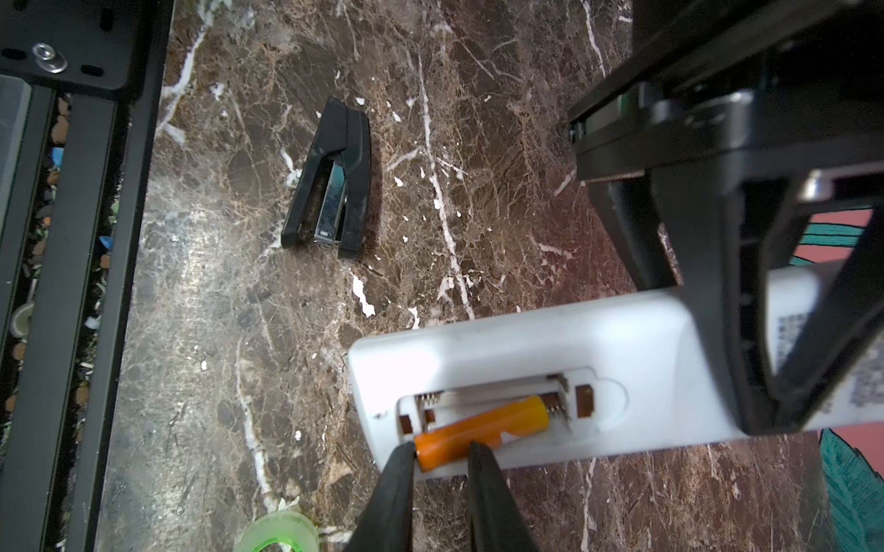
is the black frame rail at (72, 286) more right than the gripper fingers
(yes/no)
no
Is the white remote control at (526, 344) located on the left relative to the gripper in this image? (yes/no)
no
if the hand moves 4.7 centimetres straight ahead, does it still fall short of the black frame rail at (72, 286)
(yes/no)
yes
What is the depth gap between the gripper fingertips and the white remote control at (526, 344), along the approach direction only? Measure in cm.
Looks like 1.2 centimetres.
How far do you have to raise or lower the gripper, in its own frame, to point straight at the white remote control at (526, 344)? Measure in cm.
Go 3.2 centimetres up.
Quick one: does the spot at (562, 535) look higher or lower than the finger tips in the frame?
The spot at (562, 535) is lower in the frame.
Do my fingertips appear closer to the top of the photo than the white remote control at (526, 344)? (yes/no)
No.
